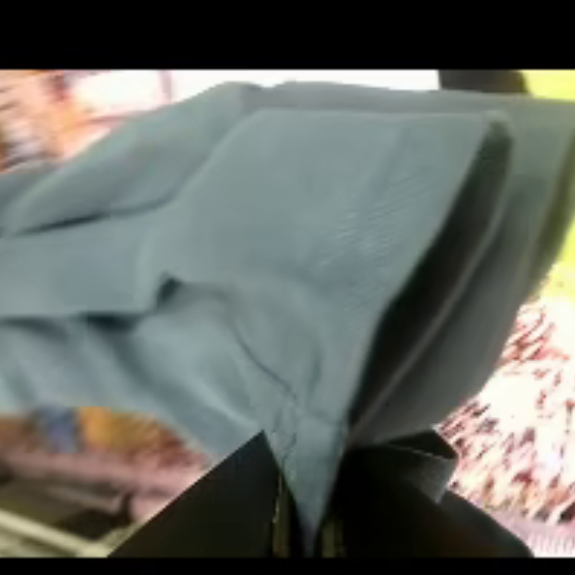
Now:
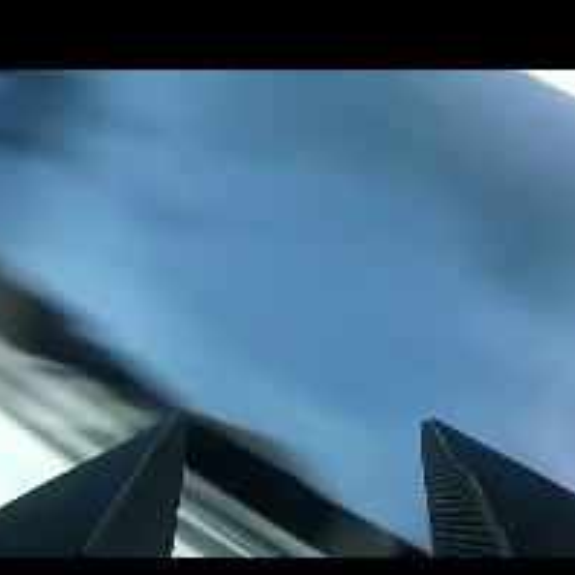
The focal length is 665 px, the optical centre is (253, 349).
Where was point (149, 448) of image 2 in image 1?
on the gripper
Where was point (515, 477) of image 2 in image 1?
on the gripper
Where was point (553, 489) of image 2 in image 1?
on the gripper
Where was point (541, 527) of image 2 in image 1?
on the gripper
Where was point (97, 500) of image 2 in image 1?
on the gripper
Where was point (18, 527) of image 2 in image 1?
on the gripper
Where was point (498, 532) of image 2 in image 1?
on the gripper
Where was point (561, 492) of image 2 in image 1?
on the gripper
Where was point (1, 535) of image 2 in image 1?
on the gripper
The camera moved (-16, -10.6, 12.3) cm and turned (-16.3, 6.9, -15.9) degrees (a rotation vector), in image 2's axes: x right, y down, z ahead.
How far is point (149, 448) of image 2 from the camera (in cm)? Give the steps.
In image 1: it moves with the camera, so can't triangulate
Estimated depth ~ 15.0 cm
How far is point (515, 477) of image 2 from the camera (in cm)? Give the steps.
In image 1: it moves with the camera, so can't triangulate
Estimated depth ~ 13.4 cm
